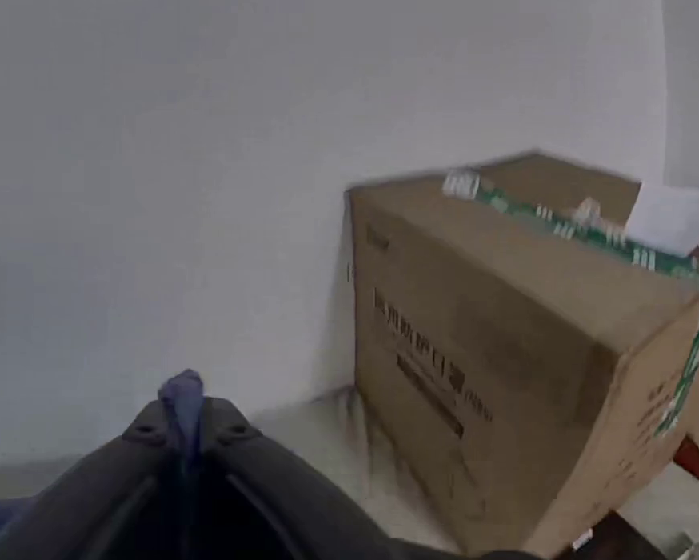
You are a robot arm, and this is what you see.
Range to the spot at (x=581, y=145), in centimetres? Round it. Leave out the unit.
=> 119
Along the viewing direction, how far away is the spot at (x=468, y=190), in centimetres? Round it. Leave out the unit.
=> 84
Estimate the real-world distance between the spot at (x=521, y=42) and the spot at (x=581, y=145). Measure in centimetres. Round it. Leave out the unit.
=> 38
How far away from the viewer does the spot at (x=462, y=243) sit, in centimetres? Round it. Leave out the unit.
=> 63
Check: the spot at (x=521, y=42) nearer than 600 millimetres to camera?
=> no
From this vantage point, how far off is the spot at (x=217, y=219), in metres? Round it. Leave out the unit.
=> 0.78
